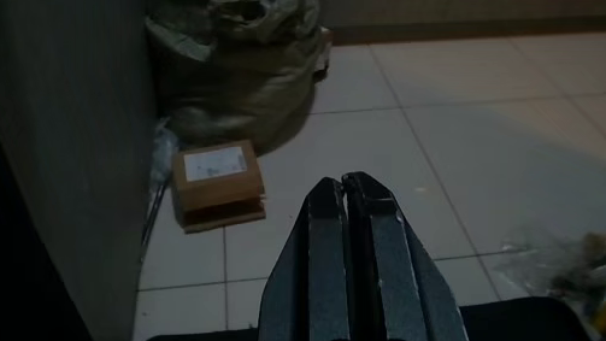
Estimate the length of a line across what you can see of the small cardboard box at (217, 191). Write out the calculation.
Real size: about 19.5 cm
Opposite edges: (209, 147), (224, 225)
Apparent size = sqrt((224 - 209)^2 + (225 - 147)^2) = 79 px
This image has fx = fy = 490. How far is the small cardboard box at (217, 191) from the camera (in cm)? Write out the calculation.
Distance from the camera = focal length * real size / apparent size = 490 * 19.5 / 79 = 120.9 cm
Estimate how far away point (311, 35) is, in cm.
133.6
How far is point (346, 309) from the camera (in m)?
0.070
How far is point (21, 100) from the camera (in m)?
0.500
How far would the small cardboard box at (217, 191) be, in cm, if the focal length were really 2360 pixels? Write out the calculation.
Distance from the camera = focal length * real size / apparent size = 2360 * 19.5 / 79 = 582.5 cm
